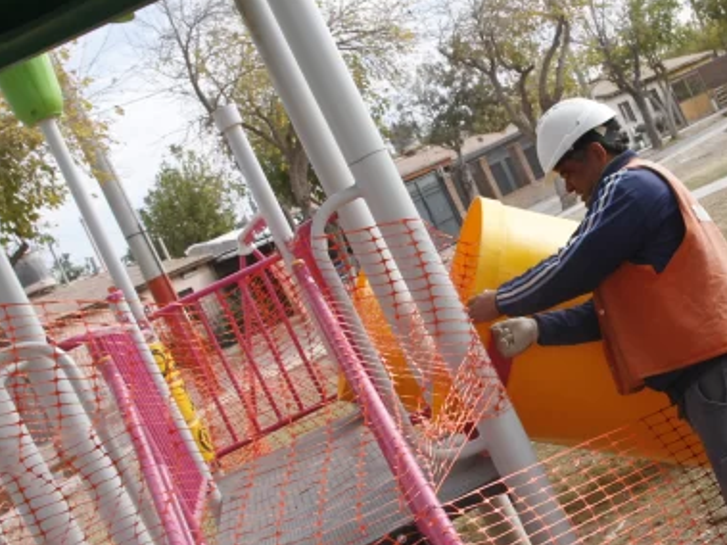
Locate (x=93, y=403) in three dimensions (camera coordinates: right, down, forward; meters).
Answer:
(-0.98, 0.48, 4.45)

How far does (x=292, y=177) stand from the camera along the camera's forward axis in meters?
33.0

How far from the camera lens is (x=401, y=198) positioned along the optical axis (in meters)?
3.94

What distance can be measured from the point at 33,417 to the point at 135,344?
0.54 metres

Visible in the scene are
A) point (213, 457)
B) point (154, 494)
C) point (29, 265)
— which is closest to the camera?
point (154, 494)

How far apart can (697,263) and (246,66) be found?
3099 cm

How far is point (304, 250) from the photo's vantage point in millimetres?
4504

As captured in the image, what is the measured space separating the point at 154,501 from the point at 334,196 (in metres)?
1.22

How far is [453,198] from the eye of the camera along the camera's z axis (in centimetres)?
6622

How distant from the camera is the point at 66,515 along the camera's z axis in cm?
370

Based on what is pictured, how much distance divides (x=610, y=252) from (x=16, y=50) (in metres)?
2.95

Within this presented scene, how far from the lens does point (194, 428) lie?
9211mm

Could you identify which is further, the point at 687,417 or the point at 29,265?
the point at 29,265

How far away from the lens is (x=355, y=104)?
12.8 ft

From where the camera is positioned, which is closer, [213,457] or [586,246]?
[586,246]

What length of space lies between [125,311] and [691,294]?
377cm

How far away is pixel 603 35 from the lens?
51.2m

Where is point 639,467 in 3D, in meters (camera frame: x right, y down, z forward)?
(1.46, 1.03, 6.19)

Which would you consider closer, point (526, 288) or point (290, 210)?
point (526, 288)

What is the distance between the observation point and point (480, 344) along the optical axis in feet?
13.0

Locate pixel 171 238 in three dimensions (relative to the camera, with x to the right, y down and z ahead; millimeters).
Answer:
(-9630, -1687, 61631)

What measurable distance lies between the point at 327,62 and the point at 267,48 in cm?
132

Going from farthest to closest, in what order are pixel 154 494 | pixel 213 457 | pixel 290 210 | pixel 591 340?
pixel 290 210
pixel 213 457
pixel 591 340
pixel 154 494
